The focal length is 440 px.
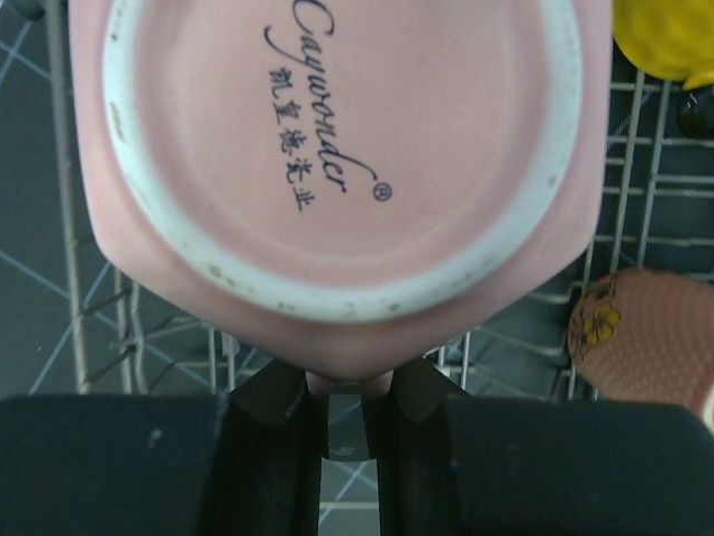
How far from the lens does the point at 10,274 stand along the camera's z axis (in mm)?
269

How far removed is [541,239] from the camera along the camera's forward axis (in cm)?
7.5

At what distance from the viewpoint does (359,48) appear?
0.071 metres

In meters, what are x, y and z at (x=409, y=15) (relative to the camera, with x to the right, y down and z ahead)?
(0.009, -0.041, 0.071)

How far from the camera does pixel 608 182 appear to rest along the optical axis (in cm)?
25.7

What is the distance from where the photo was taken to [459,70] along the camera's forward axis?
0.236 feet

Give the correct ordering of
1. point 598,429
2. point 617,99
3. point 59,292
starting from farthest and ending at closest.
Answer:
point 59,292
point 617,99
point 598,429

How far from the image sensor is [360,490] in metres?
0.292

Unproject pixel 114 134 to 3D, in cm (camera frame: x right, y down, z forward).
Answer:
(-3.7, -2.0, 6.7)

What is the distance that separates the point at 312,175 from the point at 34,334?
289mm

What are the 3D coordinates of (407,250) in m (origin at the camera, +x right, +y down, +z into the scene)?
(0.008, -0.003, 0.072)

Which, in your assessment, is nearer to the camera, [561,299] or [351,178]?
[351,178]

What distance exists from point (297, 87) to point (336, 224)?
23 millimetres

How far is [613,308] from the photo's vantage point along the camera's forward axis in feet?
0.748

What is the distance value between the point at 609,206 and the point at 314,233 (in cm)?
24.5

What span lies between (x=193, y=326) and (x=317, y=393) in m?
0.210

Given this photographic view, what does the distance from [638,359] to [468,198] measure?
0.600 ft

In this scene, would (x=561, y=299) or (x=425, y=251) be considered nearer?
(x=425, y=251)

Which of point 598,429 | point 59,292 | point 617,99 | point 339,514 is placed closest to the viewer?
point 598,429

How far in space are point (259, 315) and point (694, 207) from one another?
0.286 meters

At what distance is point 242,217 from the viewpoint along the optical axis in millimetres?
71

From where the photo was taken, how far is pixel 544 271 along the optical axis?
0.078 meters

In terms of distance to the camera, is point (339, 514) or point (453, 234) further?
point (339, 514)
